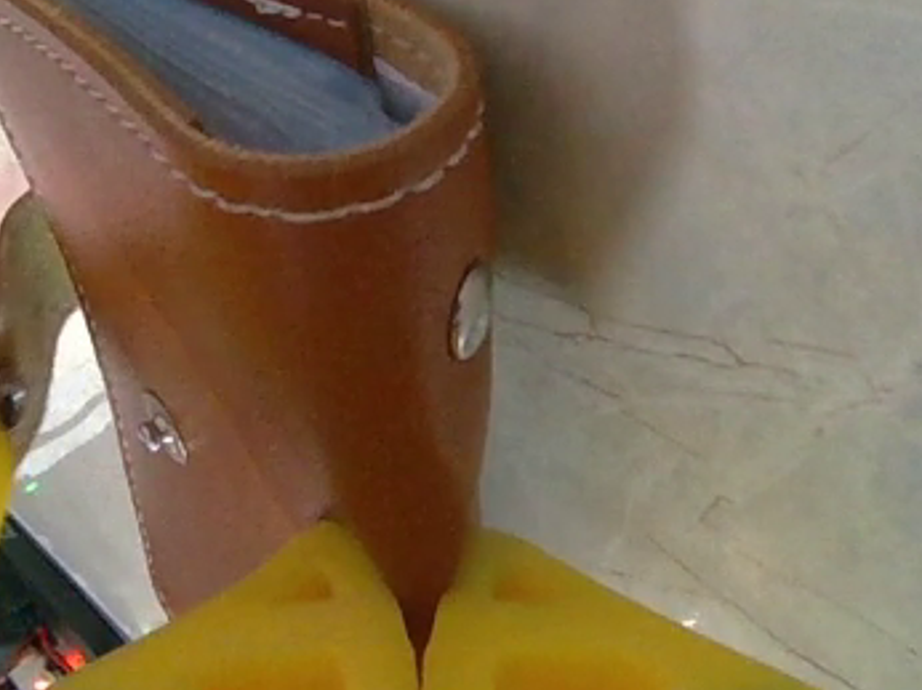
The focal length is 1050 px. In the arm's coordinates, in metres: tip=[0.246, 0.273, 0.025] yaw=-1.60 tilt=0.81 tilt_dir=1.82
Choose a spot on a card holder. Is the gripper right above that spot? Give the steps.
Card holder: pixel (283, 331)
Where the gripper would land: (539, 486)
Gap right in the image ≈ -0.006 m
Gap up in the image ≈ 0.034 m
Image right, in the arm's axes = (cos(yaw), sin(yaw)) = (cos(-1.60), sin(-1.60)) = (-0.029, -1.000)
Image up, in the arm's axes = (-sin(yaw), cos(yaw)) = (1.000, -0.029)
Move = gap right * image right + gap up * image up = -0.006 * (-0.029, -1.000) + 0.034 * (1.000, -0.029) = (0.034, 0.005) m
Target = tip + move = (0.246, 0.273) + (0.034, 0.005) = (0.280, 0.278) m
Length of the move = sqrt(0.034^2 + 0.005^2) = 0.034 m
Lined up (within 0.02 m)? 0.034 >= 0.02, so no
